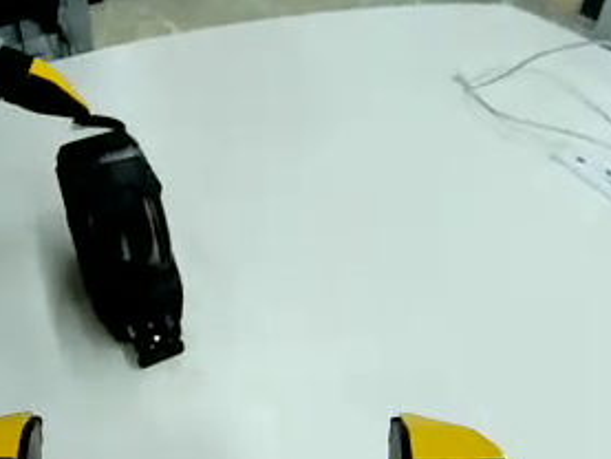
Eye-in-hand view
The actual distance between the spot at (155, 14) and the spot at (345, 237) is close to 271.7 centimetres.
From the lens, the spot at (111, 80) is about 43.8 centimetres away.
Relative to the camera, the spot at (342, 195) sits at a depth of 32.4 centimetres.
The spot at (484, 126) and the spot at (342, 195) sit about 19.8 centimetres from each other.
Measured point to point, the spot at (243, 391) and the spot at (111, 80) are 36.9 centimetres apart.
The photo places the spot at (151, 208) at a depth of 19.8 centimetres.
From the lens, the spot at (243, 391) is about 20.6 centimetres away.
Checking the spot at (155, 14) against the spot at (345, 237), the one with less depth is the spot at (345, 237).
